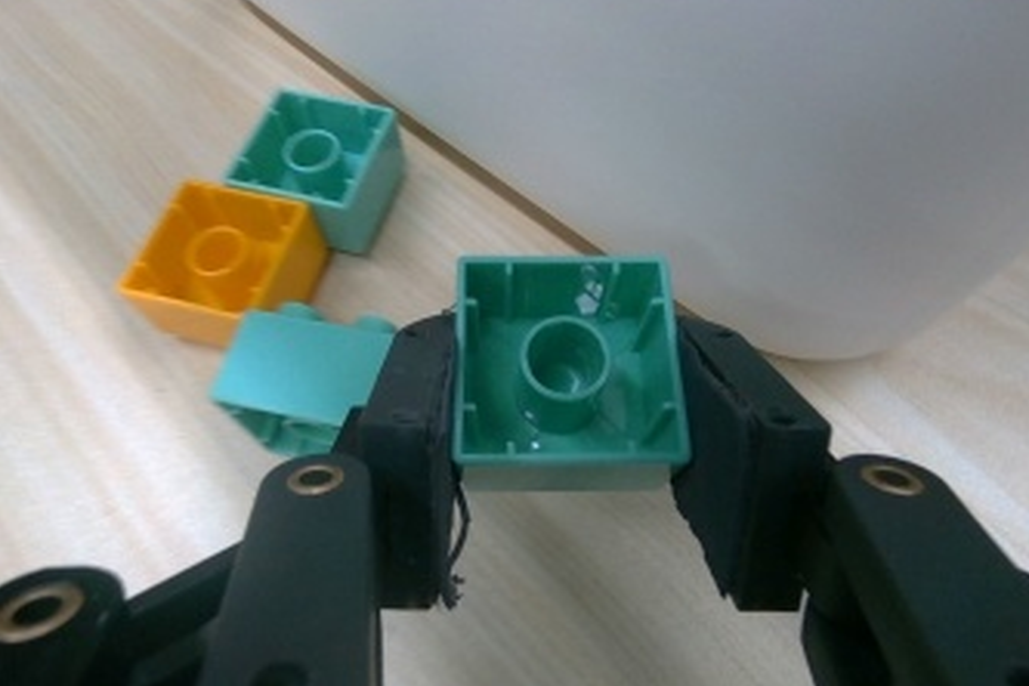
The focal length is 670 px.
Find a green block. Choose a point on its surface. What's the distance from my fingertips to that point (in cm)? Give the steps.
Where the fingertips would meet: at (555, 363), depth ≈ 11.2 cm
Green block: at (570, 406), depth ≈ 9.1 cm
Ahead = object depth − fingertip depth = 9.1 − 11.2 = -2.1 cm
Right of the fingertips ≈ 0.0 cm
Down from the fingertips ≈ 0.5 cm
Total distance = √(ahead² + right² + down²) = √((-2.1)² + 0.0² + 0.5²) = 2.2 cm
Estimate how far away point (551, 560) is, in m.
0.133
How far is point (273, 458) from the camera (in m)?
0.146
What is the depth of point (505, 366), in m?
0.104
